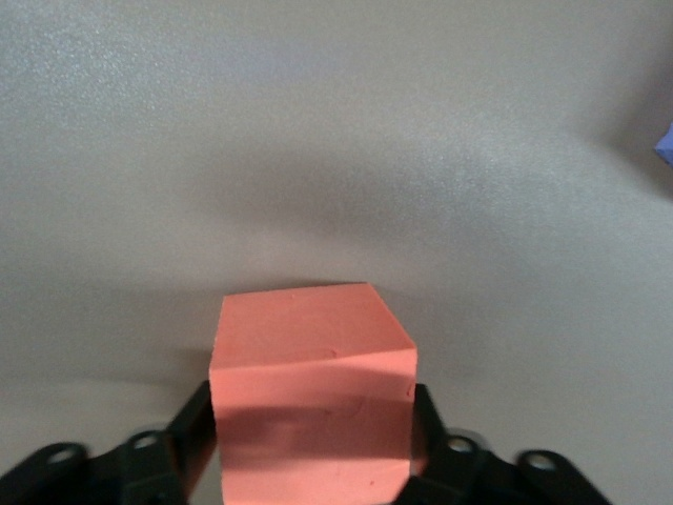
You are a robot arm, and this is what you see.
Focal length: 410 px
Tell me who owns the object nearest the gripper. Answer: Can't tell from the photo
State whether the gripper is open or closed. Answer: Partly open, around a block
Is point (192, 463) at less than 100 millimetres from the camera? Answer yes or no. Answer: no
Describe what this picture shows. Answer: A salmon-pink block sits between the black jaws of a gripper over a plain grey surface, with part of a small blue object at the right edge.
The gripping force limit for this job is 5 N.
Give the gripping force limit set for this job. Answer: 5 N
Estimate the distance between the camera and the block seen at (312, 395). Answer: about 123 millimetres
